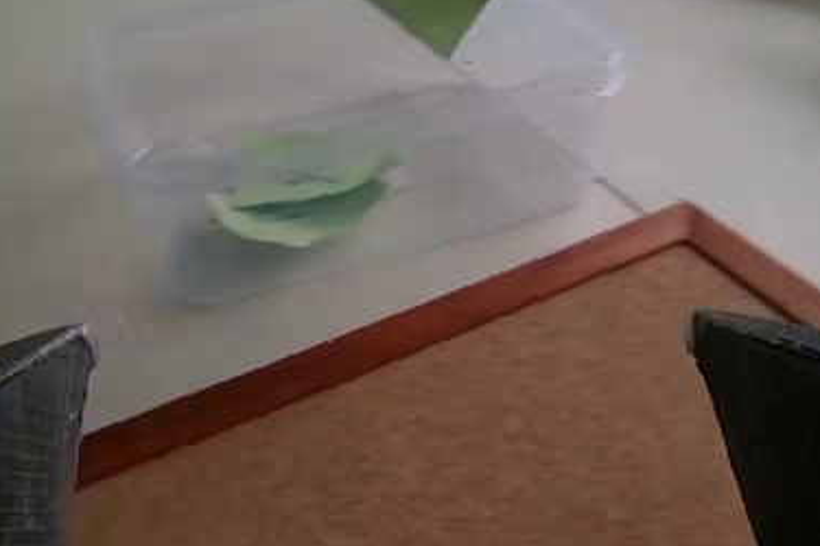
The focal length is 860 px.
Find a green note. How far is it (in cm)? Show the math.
Position in the image: (296, 223)
Edges: (219, 223), (367, 211)
Span in pixels = √((367 − 219)² + (223 − 211)²) = 148 px
True span ≈ 5.6 cm
Depth = focal length × true span / span in pixels = 860 × 5.6 / 148 = 32.5 cm
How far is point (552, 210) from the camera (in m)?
0.338
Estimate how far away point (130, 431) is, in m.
0.260
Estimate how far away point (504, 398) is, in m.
0.264
